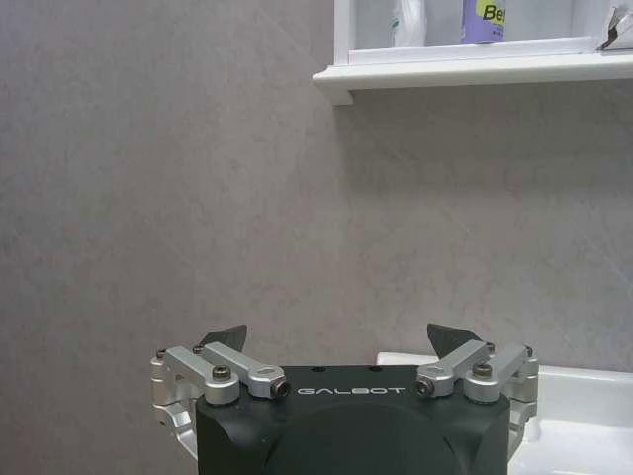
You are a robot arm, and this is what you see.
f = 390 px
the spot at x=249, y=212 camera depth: 60.2 cm
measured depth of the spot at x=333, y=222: 58.0 cm
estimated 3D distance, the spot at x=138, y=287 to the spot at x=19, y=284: 22.2 cm
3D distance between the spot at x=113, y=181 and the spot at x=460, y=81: 52.6 cm
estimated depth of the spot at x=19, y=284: 66.3 cm
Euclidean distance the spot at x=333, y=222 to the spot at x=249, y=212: 13.2 cm
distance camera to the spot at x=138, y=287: 63.8 cm
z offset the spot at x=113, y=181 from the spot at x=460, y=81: 14.9 cm
